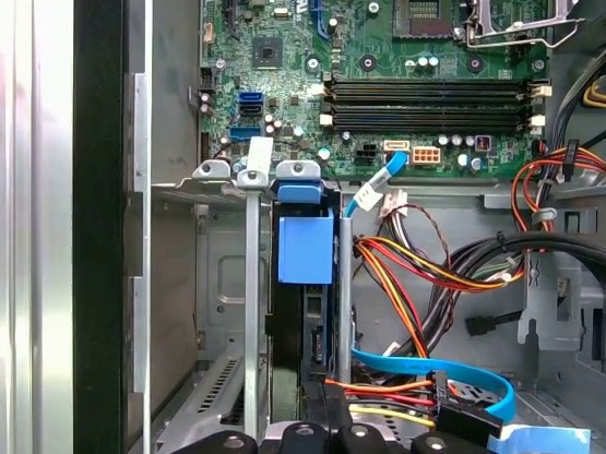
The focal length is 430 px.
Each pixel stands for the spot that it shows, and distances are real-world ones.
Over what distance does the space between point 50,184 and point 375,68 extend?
0.262 meters

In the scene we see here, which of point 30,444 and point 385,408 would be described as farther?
point 30,444

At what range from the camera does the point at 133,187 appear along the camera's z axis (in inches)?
6.30

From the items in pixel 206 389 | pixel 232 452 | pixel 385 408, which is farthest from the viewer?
pixel 206 389

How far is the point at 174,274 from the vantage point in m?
0.266

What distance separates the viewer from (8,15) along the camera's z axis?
0.332 metres

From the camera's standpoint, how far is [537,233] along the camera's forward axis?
254 millimetres

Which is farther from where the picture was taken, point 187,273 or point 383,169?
point 187,273

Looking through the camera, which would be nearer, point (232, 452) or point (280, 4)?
point (232, 452)

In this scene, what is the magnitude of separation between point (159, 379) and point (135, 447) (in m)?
0.066

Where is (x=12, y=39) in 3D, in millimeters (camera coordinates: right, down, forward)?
(-227, -146, 333)

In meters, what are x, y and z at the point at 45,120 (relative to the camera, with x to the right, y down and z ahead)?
(-0.201, -0.083, 0.333)

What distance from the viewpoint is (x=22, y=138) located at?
333 millimetres

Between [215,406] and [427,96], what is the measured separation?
0.784 feet

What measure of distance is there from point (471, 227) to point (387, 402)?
0.189 meters

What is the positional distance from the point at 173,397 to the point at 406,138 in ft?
0.745

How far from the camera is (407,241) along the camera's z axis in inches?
11.40

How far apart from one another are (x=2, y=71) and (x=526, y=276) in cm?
40.7

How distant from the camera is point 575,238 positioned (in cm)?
23.8

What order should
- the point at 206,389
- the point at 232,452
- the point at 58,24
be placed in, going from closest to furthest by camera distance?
the point at 232,452, the point at 206,389, the point at 58,24

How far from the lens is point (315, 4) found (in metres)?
0.299

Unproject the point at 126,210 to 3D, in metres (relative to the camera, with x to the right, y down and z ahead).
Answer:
(-0.066, -0.006, 0.159)

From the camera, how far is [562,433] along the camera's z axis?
0.396 ft
